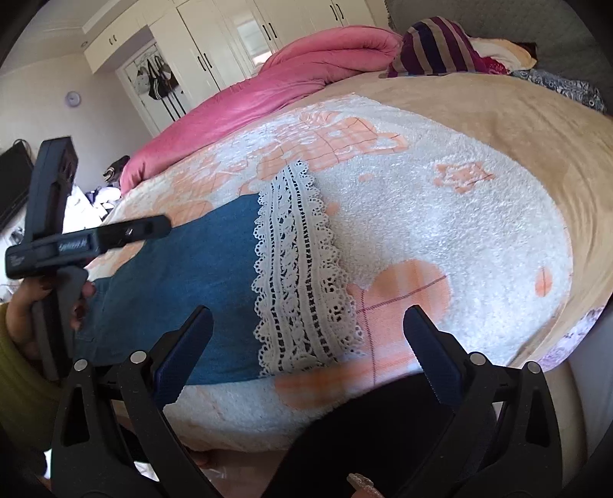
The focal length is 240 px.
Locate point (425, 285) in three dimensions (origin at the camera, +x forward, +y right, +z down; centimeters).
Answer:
(14.1, 7.9, 2.8)

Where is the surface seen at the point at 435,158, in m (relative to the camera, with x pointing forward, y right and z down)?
(0.222, 0.144, -0.095)

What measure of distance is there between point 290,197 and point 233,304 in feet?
0.359

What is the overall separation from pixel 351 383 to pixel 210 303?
13.3cm

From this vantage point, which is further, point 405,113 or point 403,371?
point 405,113

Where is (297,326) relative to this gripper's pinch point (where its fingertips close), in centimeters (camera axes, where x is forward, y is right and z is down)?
(0.8, -0.7, 1.3)

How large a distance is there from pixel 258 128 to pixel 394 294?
659 millimetres

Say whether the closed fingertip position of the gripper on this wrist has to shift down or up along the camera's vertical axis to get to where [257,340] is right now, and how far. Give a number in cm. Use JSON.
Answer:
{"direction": "down", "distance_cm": 3.0}

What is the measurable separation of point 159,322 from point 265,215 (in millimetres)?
158

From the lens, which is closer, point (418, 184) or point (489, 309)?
point (489, 309)

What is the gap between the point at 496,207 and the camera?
146 mm

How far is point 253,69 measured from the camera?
2108 mm

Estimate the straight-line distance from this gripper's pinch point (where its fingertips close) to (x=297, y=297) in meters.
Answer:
0.020

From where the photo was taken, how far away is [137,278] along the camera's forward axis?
10.44 inches

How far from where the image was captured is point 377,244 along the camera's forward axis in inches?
6.78

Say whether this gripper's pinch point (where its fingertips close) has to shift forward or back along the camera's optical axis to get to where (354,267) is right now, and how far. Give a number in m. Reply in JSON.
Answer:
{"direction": "forward", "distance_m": 0.039}

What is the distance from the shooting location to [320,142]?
0.364 meters

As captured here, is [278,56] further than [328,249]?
Yes

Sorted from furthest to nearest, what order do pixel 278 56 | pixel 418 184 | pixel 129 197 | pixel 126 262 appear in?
pixel 278 56 > pixel 129 197 > pixel 126 262 > pixel 418 184

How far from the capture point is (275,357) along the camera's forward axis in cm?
13.5

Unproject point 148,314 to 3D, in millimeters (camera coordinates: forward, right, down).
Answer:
(211, -176, 78)

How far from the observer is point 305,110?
1.986 ft

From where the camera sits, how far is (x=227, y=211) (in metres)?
0.284

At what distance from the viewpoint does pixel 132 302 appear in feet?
0.774

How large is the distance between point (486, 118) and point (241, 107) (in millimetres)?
848

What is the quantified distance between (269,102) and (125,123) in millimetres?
2941

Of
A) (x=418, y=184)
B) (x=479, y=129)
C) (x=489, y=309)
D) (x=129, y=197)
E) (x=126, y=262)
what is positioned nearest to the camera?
(x=489, y=309)
